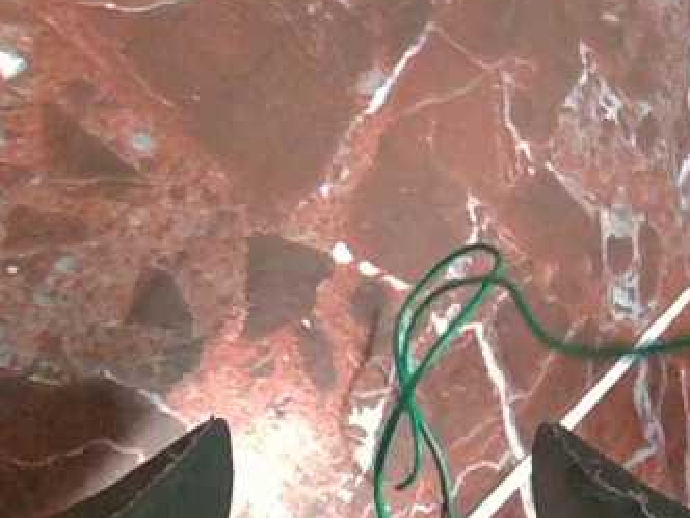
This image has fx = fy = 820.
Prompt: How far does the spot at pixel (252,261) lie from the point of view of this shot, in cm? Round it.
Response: Maybe 20 centimeters.

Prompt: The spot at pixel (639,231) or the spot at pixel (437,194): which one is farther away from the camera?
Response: The spot at pixel (639,231) is the more distant one.

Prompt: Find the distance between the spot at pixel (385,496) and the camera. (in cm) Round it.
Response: About 21 centimeters from the camera.

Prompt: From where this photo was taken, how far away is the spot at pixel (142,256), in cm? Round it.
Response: Around 18 centimeters.

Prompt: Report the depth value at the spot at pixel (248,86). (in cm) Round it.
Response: I'd estimate 20 centimeters.

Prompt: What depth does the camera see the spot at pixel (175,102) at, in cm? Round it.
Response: 19 centimeters, roughly.

